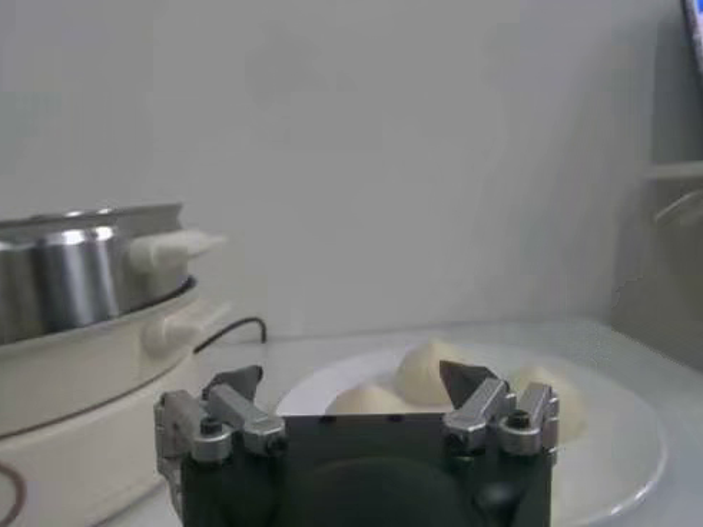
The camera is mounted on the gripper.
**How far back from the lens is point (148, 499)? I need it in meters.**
0.358 meters

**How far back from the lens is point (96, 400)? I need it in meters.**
0.315 meters

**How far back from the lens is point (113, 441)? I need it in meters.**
0.325 meters

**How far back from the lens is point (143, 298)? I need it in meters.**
0.339 meters

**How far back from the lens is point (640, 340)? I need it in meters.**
0.736 meters

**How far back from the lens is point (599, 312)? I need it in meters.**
0.729 meters

